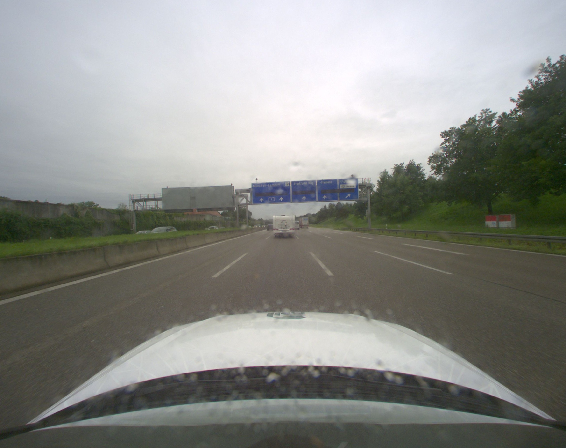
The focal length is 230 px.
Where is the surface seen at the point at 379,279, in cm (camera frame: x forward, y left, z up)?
(631, -258, -146)

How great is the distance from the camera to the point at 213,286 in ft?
19.3

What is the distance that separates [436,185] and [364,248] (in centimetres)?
2401

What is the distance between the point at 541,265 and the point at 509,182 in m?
18.8

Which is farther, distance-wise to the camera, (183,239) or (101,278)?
(183,239)

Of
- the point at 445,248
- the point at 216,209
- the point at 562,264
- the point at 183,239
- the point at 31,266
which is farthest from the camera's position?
the point at 216,209

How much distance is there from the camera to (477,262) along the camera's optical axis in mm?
8712

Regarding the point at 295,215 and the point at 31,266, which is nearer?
the point at 31,266

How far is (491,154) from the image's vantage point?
83.2 ft

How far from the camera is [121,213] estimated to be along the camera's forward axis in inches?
2077

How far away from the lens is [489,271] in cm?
717

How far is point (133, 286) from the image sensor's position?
5921 millimetres

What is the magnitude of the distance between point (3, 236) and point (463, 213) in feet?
205

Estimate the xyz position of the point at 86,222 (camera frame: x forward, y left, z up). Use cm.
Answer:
(4145, 3487, 32)

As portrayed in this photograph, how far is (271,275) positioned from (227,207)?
48987 mm

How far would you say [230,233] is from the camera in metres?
27.9

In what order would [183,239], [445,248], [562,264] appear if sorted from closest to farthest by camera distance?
1. [562,264]
2. [445,248]
3. [183,239]

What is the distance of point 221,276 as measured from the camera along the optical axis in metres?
6.97

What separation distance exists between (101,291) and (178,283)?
1.67 meters

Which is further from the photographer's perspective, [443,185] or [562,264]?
[443,185]

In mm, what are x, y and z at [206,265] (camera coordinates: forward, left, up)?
(8807, 2881, -1556)

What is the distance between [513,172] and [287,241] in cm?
1998

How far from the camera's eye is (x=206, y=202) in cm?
5363
